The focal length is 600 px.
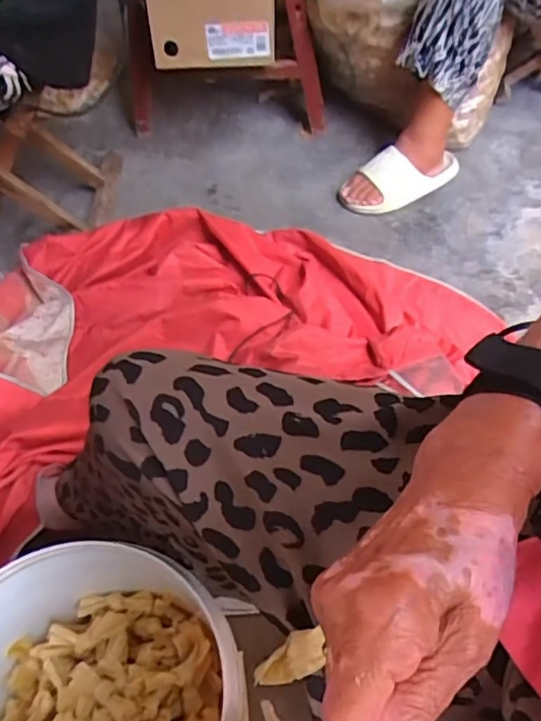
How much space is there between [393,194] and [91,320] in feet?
2.00

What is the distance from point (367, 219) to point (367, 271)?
0.495 ft

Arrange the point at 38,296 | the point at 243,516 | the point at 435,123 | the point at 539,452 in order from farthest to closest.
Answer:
1. the point at 435,123
2. the point at 38,296
3. the point at 243,516
4. the point at 539,452

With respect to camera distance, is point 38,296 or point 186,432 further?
point 38,296

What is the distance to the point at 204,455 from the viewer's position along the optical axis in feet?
1.24

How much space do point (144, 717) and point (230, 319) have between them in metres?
0.57

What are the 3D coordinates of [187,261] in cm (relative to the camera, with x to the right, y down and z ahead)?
(-14.1, -16.9, 105.3)

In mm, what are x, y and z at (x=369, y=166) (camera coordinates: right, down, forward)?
(188, -364, 1142)

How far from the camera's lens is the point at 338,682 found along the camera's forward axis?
0.20 meters

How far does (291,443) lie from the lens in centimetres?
36.5

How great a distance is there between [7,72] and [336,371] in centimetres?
57.2

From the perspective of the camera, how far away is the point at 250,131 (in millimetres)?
1345

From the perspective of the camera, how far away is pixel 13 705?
2.017ft

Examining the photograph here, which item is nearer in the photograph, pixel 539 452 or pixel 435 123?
pixel 539 452

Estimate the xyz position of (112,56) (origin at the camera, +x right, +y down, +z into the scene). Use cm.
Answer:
(-34.5, -66.9, 138.7)

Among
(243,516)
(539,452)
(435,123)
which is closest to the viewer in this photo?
(539,452)

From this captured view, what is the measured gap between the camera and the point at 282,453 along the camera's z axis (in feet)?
1.20

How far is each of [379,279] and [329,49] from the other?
18.92 inches

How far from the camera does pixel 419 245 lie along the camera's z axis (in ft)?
3.74

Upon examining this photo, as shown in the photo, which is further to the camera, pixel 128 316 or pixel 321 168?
pixel 321 168

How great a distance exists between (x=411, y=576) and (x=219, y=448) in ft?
0.64

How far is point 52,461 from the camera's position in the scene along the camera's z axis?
2.536ft

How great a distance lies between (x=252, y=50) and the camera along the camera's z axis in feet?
3.51
